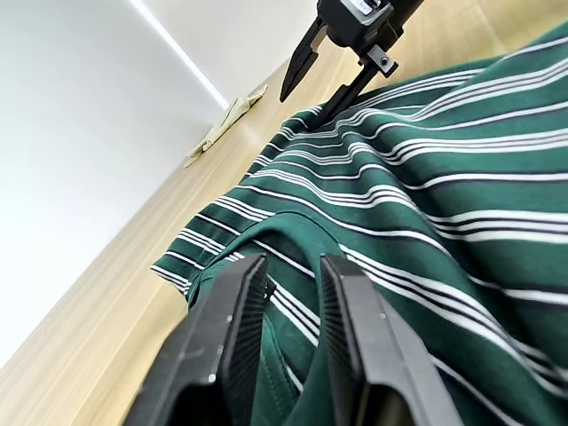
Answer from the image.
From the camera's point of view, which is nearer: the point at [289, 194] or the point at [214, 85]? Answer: the point at [289, 194]
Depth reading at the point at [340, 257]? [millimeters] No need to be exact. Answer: 79 mm
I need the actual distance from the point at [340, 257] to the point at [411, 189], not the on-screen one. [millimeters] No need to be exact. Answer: 76 mm
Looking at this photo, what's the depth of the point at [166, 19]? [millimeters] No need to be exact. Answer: 878 mm
